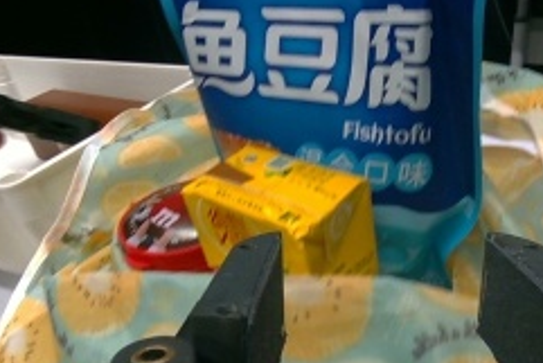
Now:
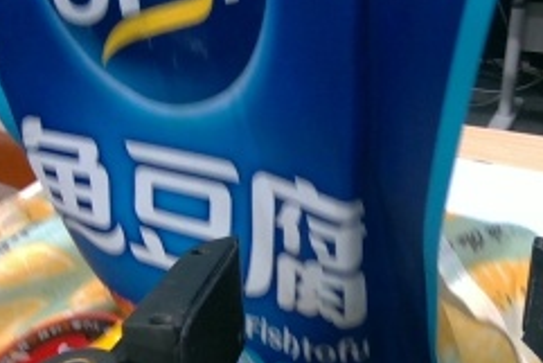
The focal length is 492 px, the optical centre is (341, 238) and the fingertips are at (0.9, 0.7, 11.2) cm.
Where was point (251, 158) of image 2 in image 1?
[355, 1]
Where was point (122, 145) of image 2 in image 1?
[259, 11]
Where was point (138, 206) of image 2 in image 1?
[267, 54]
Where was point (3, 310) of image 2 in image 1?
[127, 185]
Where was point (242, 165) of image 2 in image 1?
[348, 8]
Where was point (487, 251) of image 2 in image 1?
[507, 84]
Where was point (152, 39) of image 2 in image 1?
out of view
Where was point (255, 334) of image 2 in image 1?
[350, 134]
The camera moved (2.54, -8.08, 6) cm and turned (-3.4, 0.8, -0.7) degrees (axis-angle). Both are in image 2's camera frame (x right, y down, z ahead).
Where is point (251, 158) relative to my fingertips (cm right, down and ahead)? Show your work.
Same point in image 1: (355, 1)
Lens distortion: small
Without the rotation = (355, 1) rotated by (3.4, -0.8, 0.7) degrees = (352, -36)
Disparity in y = -36 - 158 = -194 px
Pixels from centre = -36 - 238 = -274 px
Depth = (focal length · move down - pixels from centre · move ahead) / disparity = (492 · (-8.08) - (-274) · 6) / (-194) = (-3975.36 - (-1644)) / (-194) = -2331.36 / (-194) = 12.0 cm
Right of the camera = (x - centre x) · depth / focal length = (251 - 341) · 12.0 / 492 = -2.2 cm
Down from the camera = (y - centre y) · depth / focal length = (158 - 238) · 12.0 / 492 = -2.0 cm
From the fingertips = (right, down, depth) - fingertips = (-2.2, -2.0, 12.0) - (0.9, 0.7, 11.2) = (-3.1, -2.7, 0.8) cm
Would closing now pinch that exact spot? no
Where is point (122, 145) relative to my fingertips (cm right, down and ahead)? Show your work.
Same point in image 1: (259, 11)
Lens distortion: small
Without the rotation = (259, 11) rotated by (3.4, -0.8, 0.7) degrees = (252, -27)
Disparity in y = -27 - 145 = -172 px
Pixels from centre = -27 - 238 = -265 px
Depth = (focal length · move down - pixels from centre · move ahead) / disparity = (492 · (-8.08) - (-265) · 6) / (-172) = (-3975.36 - (-1590)) / (-172) = -2385.36 / (-172) = 13.9 cm
Right of the camera = (x - centre x) · depth / focal length = (122 - 341) · 13.9 / 492 = -6.2 cm
Down from the camera = (y - centre y) · depth / focal length = (145 - 238) · 13.9 / 492 = -2.6 cm
From the fingertips = (right, down, depth) - fingertips = (-6.2, -2.6, 13.9) - (0.9, 0.7, 11.2) = (-7.1, -3.3, 2.7) cm
Would closing now pinch that exact spot? no
